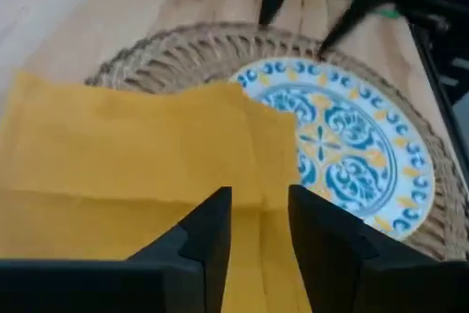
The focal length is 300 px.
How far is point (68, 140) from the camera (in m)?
0.239
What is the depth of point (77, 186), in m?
0.219
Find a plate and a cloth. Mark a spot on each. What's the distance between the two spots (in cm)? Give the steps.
Plate: at (364, 159), depth ≈ 27.6 cm
Cloth: at (112, 158), depth ≈ 23.8 cm
Difference across the image ≈ 21.7 cm
Depth difference = 27.6 - 23.8 = 3.8 cm
Distance = √(difference across the image² + depth difference²) = √(21.7² + 3.8²) = 22.0 cm
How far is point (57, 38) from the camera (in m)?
0.305
